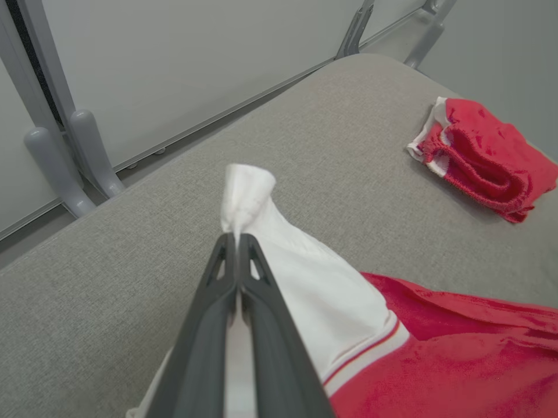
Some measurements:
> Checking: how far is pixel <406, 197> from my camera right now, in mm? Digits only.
333
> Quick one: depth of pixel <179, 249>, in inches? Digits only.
8.6
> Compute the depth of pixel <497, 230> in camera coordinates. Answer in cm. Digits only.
35.5
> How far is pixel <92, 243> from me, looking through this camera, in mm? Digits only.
204
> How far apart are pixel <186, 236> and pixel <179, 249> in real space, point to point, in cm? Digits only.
1.4
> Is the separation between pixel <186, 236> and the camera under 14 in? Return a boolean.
True
